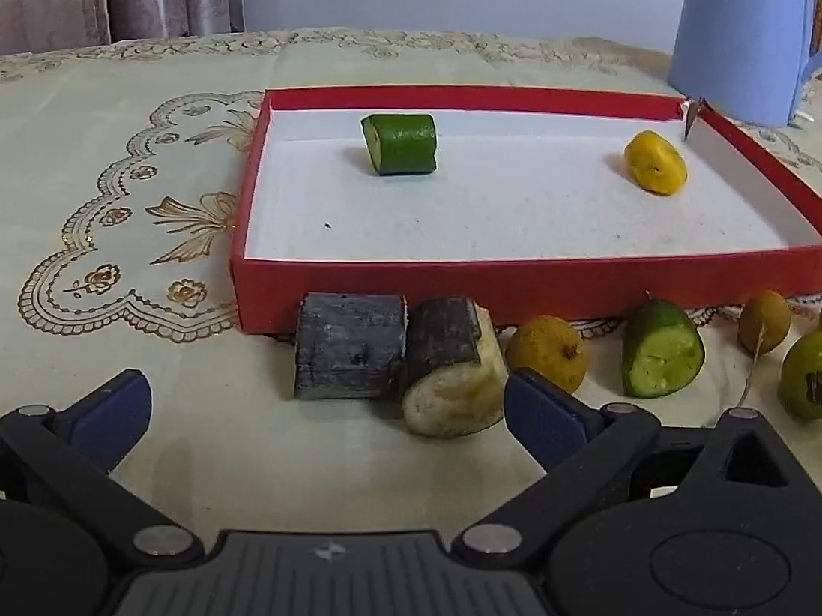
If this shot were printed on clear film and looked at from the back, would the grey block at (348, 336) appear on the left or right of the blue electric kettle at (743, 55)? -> right
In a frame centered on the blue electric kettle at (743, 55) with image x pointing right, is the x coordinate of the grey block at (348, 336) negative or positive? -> negative
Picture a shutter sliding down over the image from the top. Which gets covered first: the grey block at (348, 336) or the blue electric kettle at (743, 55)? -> the blue electric kettle
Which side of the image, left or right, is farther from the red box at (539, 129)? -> left
